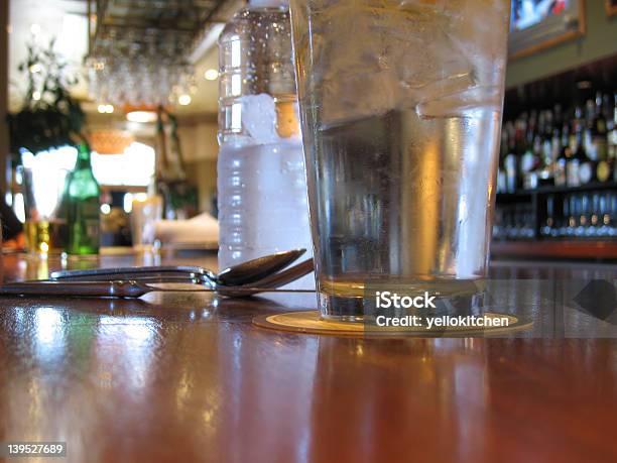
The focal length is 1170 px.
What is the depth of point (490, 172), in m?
0.469
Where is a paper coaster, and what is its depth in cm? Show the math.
Location: (360, 329)
Edge pixels: (253, 323), (527, 329)
Apparent size = sqrt((527 - 253)**2 + (329 - 323)**2) = 274 px
True size ~ 10.2 cm
Distance from the camera = focal length * true size / apparent size = 1170 * 10.2 / 274 = 43.6 cm
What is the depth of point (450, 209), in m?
0.456
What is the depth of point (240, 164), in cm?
66.1
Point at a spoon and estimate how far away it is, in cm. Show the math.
Location: (198, 272)
Edge pixels: (50, 278), (304, 250)
Apparent size = sqrt((304 - 50)**2 + (278 - 250)**2) = 256 px
True size ~ 12.4 cm
Distance from the camera = focal length * true size / apparent size = 1170 * 12.4 / 256 = 56.7 cm
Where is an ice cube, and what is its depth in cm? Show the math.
Location: (259, 117)
Edge pixels: (253, 95), (266, 142)
Apparent size = sqrt((266 - 253)**2 + (142 - 95)**2) = 49 px
True size ~ 2.8 cm
Distance from the camera = focal length * true size / apparent size = 1170 * 2.8 / 49 = 66.9 cm
